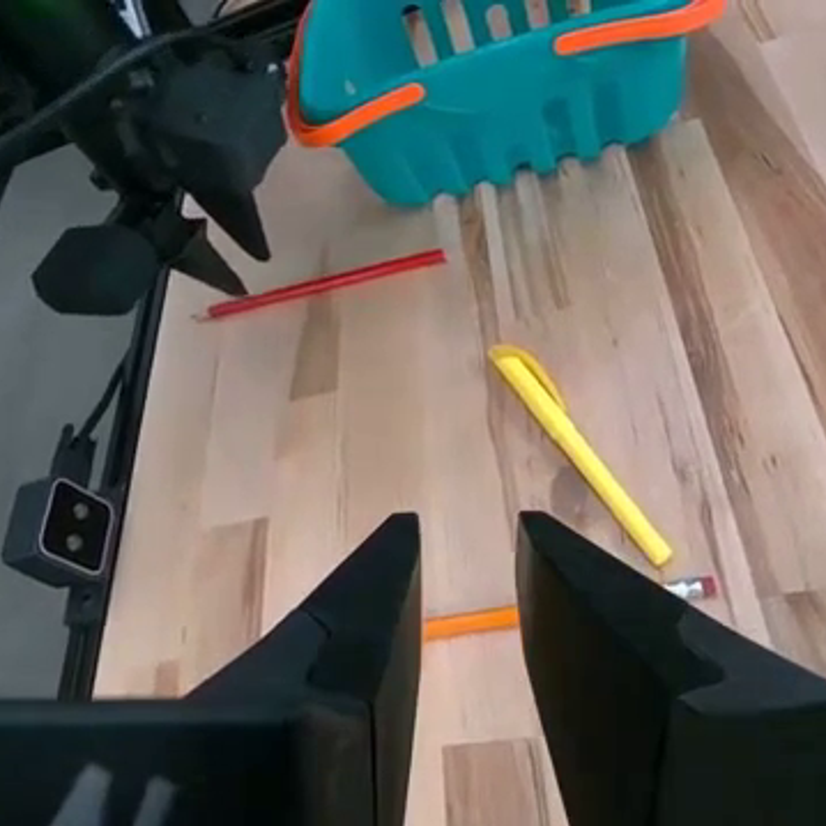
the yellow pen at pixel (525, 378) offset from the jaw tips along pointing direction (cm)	25.3
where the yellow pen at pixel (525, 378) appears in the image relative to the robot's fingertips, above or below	above
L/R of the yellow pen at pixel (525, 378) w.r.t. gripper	right
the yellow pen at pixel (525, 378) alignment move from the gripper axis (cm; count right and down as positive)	[4.8, 5.6]
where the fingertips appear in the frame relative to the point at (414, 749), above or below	above
